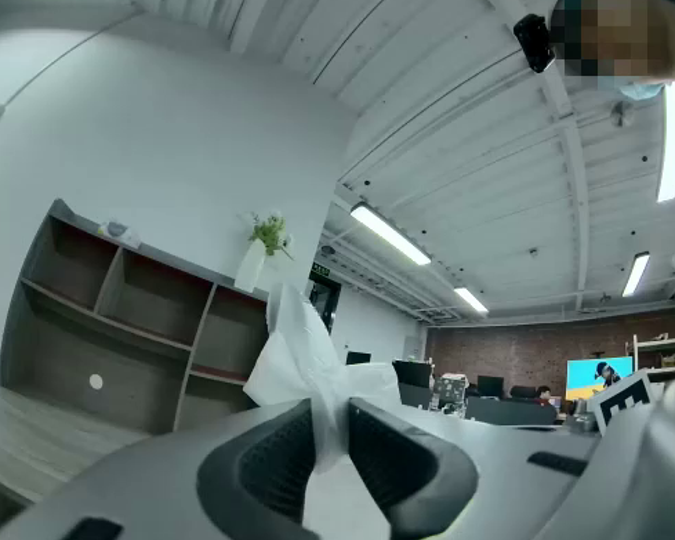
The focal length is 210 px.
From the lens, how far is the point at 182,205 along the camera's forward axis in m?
0.668

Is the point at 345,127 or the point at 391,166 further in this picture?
the point at 391,166

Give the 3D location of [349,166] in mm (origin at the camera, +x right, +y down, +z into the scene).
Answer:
(123, -1018, 1975)

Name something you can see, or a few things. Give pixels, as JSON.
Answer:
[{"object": "shelf", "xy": [124, 326]}]

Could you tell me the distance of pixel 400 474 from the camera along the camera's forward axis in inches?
2.19

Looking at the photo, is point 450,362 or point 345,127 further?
point 450,362

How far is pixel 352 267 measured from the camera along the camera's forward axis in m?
3.965

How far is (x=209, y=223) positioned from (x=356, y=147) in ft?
5.068

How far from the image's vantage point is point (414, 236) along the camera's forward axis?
2.699 meters

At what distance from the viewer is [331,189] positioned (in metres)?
1.131

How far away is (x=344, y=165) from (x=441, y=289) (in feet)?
9.790

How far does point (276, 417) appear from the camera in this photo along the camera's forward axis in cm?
7.4

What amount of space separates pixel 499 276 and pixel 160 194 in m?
4.005

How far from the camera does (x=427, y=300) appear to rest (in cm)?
418.3

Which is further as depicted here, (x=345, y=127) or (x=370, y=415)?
(x=345, y=127)

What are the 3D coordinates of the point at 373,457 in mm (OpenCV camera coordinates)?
(17, 84, 71)

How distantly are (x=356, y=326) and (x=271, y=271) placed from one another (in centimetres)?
359.0

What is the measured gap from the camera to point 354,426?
0.289 feet
